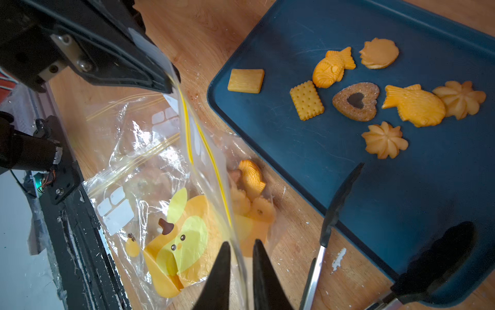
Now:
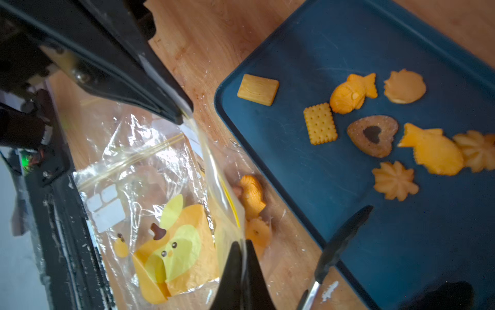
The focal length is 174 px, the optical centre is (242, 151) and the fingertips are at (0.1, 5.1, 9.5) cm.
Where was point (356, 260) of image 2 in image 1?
[358, 221]
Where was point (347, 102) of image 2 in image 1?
[328, 75]
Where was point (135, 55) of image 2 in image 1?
[126, 31]
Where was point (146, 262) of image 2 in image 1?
[157, 256]
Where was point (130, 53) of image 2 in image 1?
[121, 30]
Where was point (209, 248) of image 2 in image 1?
[216, 235]
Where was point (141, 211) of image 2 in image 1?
[149, 208]
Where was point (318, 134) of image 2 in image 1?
[306, 110]
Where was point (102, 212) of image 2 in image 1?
[112, 215]
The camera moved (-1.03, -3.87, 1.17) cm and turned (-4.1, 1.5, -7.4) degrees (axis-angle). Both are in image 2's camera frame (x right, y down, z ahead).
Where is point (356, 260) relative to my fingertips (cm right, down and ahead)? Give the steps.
In image 1: (358, 221)
Lens distortion: small, but non-square pixels can throw off triangulation
Depth by eye ≈ 20.7 cm
Right of the camera ≈ 13.7 cm
Down from the camera ≈ 12.1 cm
From the fingertips = (right, down, depth) - fingertips = (13.7, 12.1, 20.7) - (0.1, 5.1, 9.5) = (13.6, 7.0, 11.2) cm
If I closed now, would that point be between the fingertips? no
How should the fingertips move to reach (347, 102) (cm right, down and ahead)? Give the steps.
In image 1: (328, 75)
Lens distortion: small, but non-square pixels can throw off triangulation
Depth by eye ≈ 22.0 cm
Right of the camera ≈ 13.5 cm
Down from the camera ≈ -5.8 cm
From the fingertips = (right, down, depth) - fingertips = (13.5, -5.8, 22.0) - (0.1, 5.1, 9.5) = (13.4, -10.9, 12.5) cm
If I closed now, would that point be between the fingertips? no
